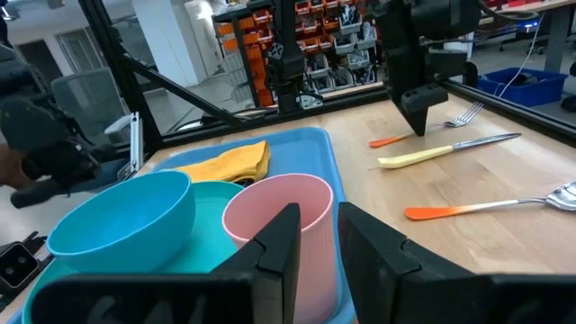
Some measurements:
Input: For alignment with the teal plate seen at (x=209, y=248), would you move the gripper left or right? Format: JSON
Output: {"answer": "left"}
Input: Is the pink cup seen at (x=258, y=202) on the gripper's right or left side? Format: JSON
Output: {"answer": "left"}
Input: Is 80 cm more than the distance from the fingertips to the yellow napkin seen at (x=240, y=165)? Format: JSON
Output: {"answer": true}
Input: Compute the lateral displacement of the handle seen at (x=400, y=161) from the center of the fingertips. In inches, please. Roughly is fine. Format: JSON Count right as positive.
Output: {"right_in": 6}
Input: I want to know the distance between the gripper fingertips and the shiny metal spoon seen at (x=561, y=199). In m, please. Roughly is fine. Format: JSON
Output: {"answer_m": 0.30}
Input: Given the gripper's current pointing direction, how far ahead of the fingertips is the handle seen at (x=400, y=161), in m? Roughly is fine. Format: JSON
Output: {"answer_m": 0.29}
